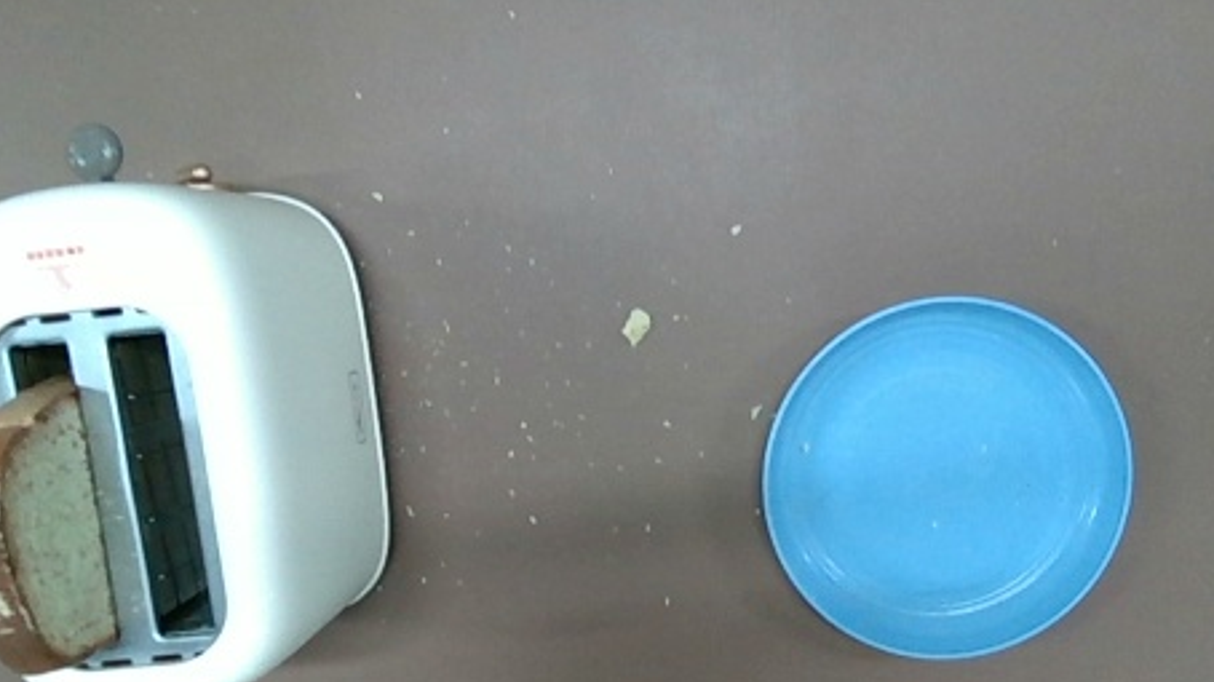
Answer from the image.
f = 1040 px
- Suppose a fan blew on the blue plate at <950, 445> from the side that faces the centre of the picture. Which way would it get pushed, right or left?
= right
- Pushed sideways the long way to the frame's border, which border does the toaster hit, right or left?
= right
